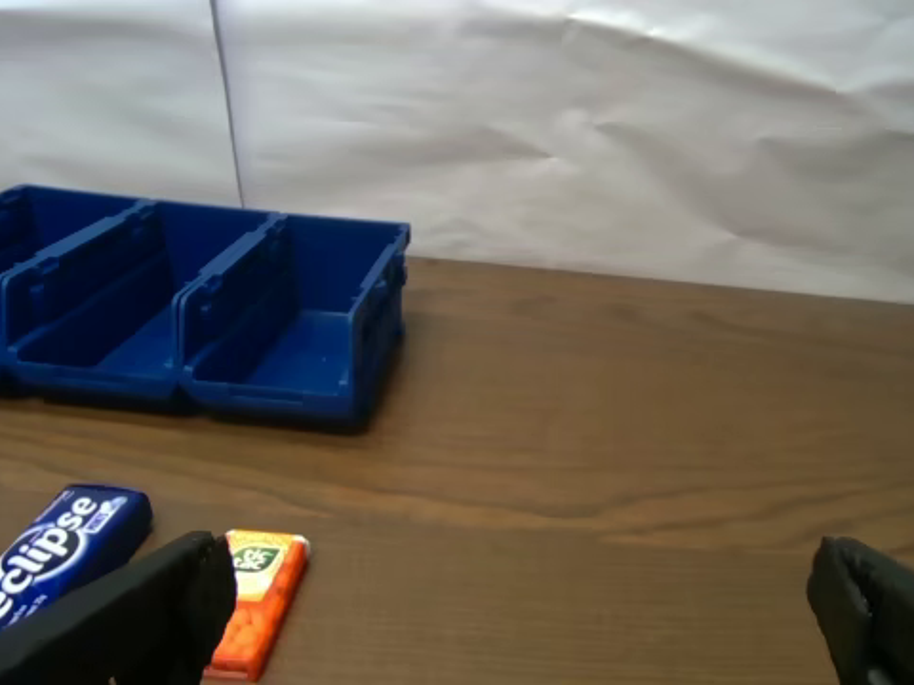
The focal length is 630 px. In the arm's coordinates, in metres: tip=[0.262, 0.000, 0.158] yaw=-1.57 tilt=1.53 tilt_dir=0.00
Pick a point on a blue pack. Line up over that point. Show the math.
Blue pack: at (80, 541)
Where the gripper would land: below the image
Offset right in the image ≈ -0.179 m
Offset up in the image ≈ 0.108 m
Image right, in the arm's axes = (cos(yaw), sin(yaw)) = (cos(-1.57), sin(-1.57)) = (0.001, -1.000)
Image up, in the arm's axes = (-sin(yaw), cos(yaw)) = (1.000, 0.001)
Move = offset right × image right + offset up × image up = -0.179 × (0.001, -1.000) + 0.108 × (1.000, 0.001) = (0.108, 0.179) m
Target = tip + move = (0.262, 0.000) + (0.108, 0.179) = (0.370, 0.179) m
Distance to move = √(0.108² + 0.179²) = 0.209 m
Lined up already (within 0.02 m)? 0.209 ≥ 0.02, so no
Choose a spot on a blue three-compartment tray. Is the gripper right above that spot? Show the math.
Blue three-compartment tray: at (136, 301)
Where the gripper would land: below the image
Offset right in the image ≈ -0.273 m
Offset up in the image ≈ 0.318 m
Image right, in the arm's axes = (cos(yaw), sin(yaw)) = (cos(-1.57), sin(-1.57)) = (0.001, -1.000)
Image up, in the arm's axes = (-sin(yaw), cos(yaw)) = (1.000, 0.001)
Move = offset right × image right + offset up × image up = -0.273 × (0.001, -1.000) + 0.318 × (1.000, 0.001) = (0.318, 0.273) m
Target = tip + move = (0.262, 0.000) + (0.318, 0.273) = (0.580, 0.273) m
Distance to move = √(0.318² + 0.273²) = 0.419 m
Lined up (within 0.02 m)? 0.419 ≥ 0.02, so no
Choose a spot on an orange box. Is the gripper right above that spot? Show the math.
Orange box: at (271, 554)
Where the gripper would land: below the image
Offset right in the image ≈ -0.103 m
Offset up in the image ≈ 0.116 m
Image right, in the arm's axes = (cos(yaw), sin(yaw)) = (cos(-1.57), sin(-1.57)) = (0.001, -1.000)
Image up, in the arm's axes = (-sin(yaw), cos(yaw)) = (1.000, 0.001)
Move = offset right × image right + offset up × image up = -0.103 × (0.001, -1.000) + 0.116 × (1.000, 0.001) = (0.116, 0.103) m
Target = tip + move = (0.262, 0.000) + (0.116, 0.103) = (0.378, 0.103) m
Distance to move = √(0.116² + 0.103²) = 0.155 m
Lined up (within 0.02 m)? 0.155 ≥ 0.02, so no
